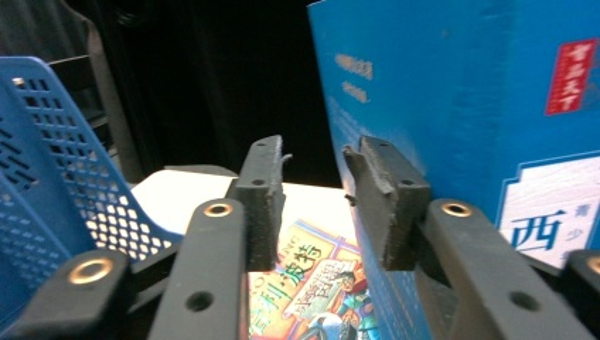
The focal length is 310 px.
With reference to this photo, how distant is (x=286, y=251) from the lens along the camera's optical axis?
319 mm

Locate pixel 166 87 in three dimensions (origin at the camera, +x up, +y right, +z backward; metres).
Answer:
(0.382, -0.615, -1.405)

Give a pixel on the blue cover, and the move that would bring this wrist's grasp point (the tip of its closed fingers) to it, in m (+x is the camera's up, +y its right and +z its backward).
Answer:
[459, 106], offset (0.010, 0.032, 0.037)

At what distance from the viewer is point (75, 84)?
4.998 feet

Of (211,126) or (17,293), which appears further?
(211,126)

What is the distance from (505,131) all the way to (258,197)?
60 mm

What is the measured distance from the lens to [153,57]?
134.3cm

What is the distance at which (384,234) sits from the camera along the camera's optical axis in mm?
87

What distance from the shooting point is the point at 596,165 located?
0.282ft

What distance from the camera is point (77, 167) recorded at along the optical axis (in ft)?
1.136

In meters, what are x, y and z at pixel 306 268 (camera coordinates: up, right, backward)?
(-0.096, 0.006, -0.300)

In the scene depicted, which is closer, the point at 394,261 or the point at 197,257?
the point at 197,257

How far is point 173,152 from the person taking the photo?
157.8 centimetres

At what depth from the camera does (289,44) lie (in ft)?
3.574

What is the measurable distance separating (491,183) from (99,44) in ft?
5.036

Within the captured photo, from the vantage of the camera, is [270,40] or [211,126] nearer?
[270,40]

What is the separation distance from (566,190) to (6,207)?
1.265ft

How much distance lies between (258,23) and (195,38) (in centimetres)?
29.9
